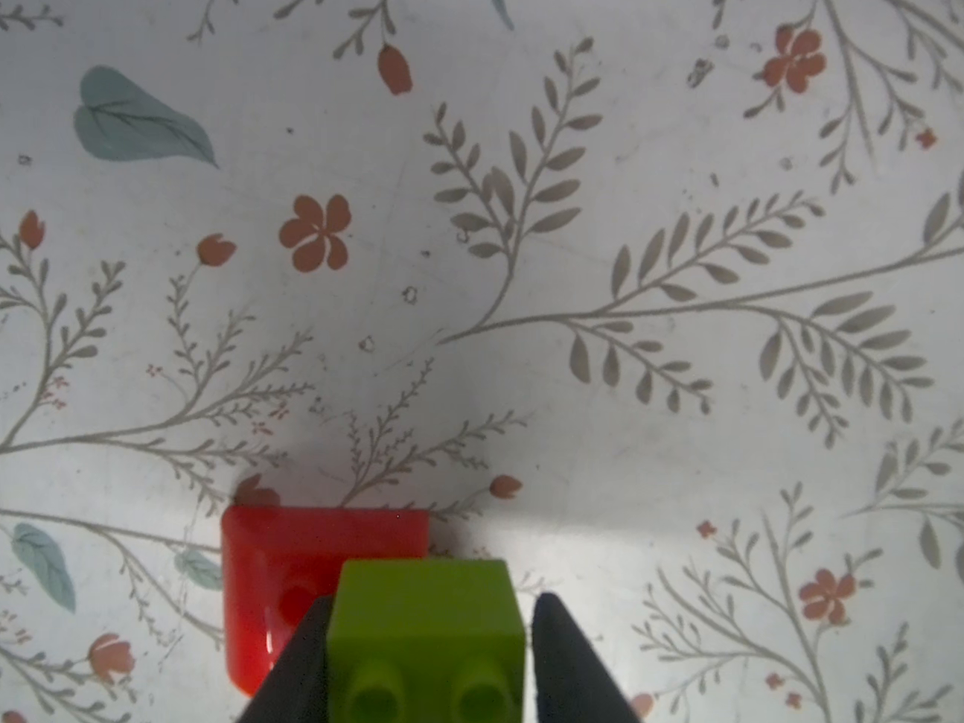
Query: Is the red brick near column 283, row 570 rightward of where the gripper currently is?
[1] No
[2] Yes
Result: 1
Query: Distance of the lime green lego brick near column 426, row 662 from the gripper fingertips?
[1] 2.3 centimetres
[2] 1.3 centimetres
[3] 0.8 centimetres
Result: 1
